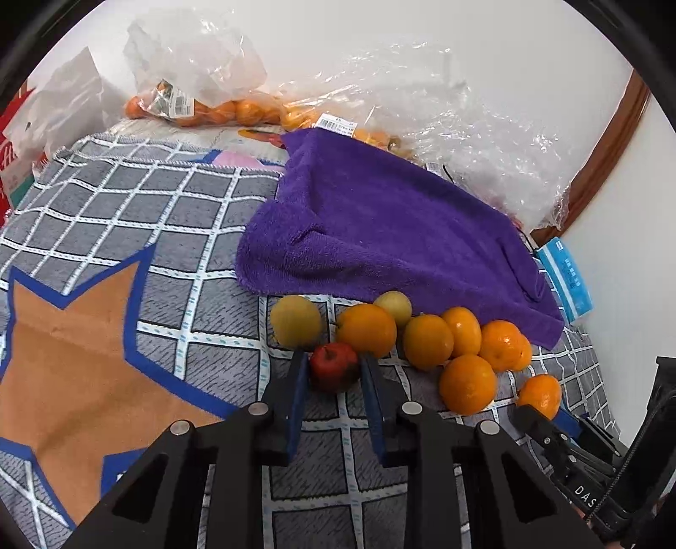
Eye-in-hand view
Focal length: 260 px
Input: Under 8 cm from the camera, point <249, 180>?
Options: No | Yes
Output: No
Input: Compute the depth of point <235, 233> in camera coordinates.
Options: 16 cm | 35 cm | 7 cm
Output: 16 cm
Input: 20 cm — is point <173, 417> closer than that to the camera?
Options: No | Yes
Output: Yes
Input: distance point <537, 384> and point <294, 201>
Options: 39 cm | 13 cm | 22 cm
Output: 22 cm
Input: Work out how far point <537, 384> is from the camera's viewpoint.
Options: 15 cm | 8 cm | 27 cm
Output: 15 cm
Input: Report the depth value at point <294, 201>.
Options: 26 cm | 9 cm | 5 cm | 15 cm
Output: 15 cm
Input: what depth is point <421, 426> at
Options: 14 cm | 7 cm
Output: 7 cm
